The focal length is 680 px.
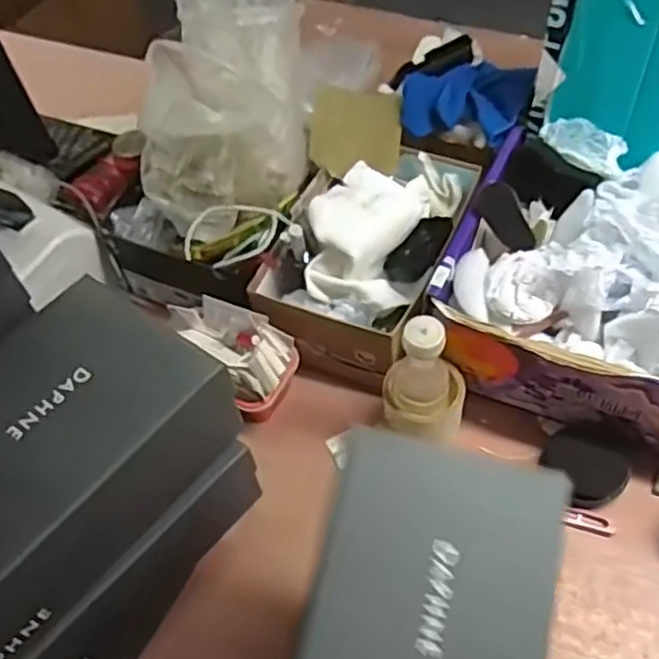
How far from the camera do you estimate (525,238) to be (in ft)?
2.53

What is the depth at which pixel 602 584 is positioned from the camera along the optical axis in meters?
0.65

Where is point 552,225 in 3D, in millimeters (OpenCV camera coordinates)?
(258, -114, 792)

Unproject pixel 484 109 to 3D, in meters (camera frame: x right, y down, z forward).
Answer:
(0.197, -0.267, 0.891)

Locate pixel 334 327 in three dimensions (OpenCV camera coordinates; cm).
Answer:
(0.9, 0.2, 82.2)

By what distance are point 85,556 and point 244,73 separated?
559 mm

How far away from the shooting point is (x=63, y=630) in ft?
1.64

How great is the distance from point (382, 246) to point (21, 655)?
537 mm

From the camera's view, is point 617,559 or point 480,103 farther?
point 480,103

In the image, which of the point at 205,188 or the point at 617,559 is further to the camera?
the point at 205,188

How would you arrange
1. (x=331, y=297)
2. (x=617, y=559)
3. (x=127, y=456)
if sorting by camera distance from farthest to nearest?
(x=331, y=297)
(x=617, y=559)
(x=127, y=456)

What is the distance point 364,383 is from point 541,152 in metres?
0.34

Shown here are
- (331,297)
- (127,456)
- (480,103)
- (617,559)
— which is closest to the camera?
(127,456)

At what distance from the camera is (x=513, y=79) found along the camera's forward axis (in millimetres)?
922

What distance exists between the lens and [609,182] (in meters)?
0.77

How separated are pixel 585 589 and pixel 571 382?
0.22 m

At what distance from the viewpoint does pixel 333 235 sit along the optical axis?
2.537 ft

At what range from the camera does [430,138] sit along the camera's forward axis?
3.077 ft

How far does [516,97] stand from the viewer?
92.7cm

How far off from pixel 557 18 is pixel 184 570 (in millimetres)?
682

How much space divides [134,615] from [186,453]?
0.17 metres

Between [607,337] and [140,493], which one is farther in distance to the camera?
[607,337]

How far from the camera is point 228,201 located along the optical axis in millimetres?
838
